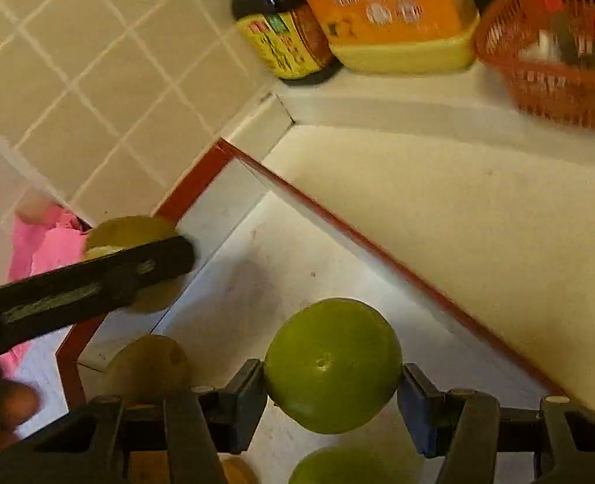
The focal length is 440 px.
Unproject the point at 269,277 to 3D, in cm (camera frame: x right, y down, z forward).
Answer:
(-2.0, 2.5, 31.4)

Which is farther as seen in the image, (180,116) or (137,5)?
(180,116)

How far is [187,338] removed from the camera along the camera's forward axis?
1.060 feet

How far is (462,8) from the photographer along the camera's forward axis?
1.006 ft

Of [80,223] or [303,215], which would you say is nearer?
[303,215]

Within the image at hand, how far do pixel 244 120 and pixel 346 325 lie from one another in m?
0.398

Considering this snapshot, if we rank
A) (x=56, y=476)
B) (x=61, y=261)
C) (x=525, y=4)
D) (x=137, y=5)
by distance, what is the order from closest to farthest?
(x=56, y=476) < (x=525, y=4) < (x=137, y=5) < (x=61, y=261)

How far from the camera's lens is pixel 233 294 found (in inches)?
12.69

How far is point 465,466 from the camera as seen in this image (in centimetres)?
6.2

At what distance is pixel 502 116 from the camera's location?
0.316 metres

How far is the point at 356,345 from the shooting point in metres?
0.115

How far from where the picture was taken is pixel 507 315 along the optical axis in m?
0.261

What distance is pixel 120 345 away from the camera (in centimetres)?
34.0

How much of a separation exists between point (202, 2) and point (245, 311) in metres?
0.312

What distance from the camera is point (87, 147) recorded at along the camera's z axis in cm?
36.3

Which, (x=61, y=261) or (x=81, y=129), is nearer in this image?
(x=81, y=129)

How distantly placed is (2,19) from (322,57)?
312 millimetres

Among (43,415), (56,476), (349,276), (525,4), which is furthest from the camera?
(43,415)

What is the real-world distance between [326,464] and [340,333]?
0.100 m

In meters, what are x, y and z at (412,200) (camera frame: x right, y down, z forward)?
(0.096, -0.035, 0.356)

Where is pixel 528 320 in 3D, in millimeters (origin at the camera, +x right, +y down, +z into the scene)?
(149, 50, 251)

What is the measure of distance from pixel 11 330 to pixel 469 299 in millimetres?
266

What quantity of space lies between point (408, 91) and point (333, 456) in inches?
12.55
